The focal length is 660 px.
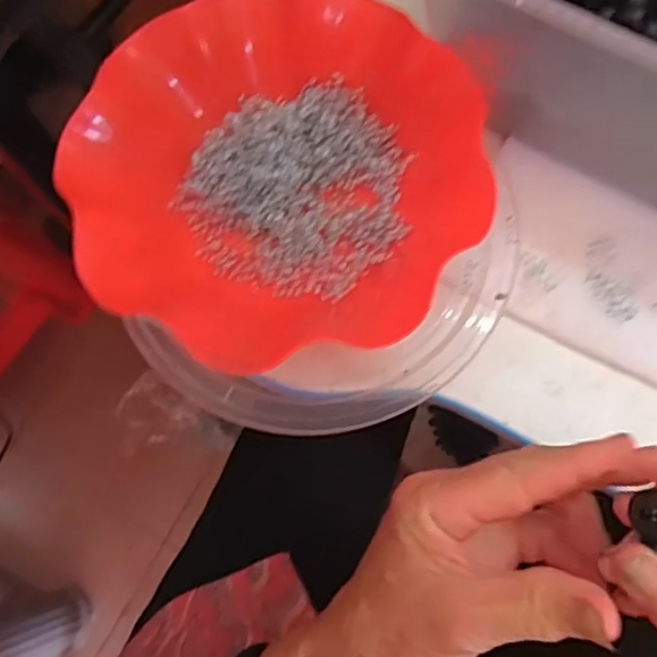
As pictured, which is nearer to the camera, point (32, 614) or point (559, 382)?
point (559, 382)

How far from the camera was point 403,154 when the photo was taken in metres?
0.392

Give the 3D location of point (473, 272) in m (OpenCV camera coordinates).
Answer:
(0.086, -0.034, 0.384)

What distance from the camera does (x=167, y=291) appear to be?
0.357 m

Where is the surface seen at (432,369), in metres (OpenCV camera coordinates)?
(0.059, 0.022, 0.369)

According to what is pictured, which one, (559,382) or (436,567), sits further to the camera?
(559,382)

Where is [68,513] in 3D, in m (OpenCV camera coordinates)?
(-0.421, 0.294, 1.144)

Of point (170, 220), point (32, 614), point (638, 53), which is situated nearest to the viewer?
point (638, 53)

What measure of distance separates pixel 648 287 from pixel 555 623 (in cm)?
21.3

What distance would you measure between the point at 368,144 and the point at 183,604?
32.0 centimetres

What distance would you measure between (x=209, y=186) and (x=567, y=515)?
0.852 ft

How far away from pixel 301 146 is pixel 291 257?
6.9 centimetres

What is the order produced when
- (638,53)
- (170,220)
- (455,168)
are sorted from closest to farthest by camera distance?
(638,53), (455,168), (170,220)

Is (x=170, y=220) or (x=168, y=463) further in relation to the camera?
(x=168, y=463)

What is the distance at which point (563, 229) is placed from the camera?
1.285 feet

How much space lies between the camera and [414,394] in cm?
36.3

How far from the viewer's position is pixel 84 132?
367 mm

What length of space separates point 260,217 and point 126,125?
3.87 inches

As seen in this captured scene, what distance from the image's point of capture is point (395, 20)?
1.180 feet

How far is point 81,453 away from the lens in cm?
113.2

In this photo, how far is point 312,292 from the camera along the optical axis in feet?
1.263

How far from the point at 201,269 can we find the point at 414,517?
0.193 metres

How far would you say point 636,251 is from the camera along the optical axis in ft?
1.271
